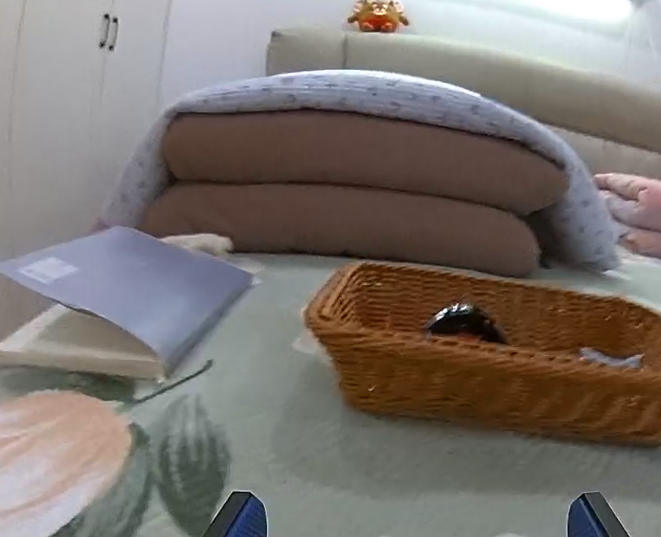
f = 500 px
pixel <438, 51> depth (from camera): 1719 millimeters
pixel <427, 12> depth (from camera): 1860 millimeters
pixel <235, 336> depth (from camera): 434 millimeters
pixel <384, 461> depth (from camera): 262 millimeters
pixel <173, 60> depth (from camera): 2004 millimeters
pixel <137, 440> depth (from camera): 270 millimeters
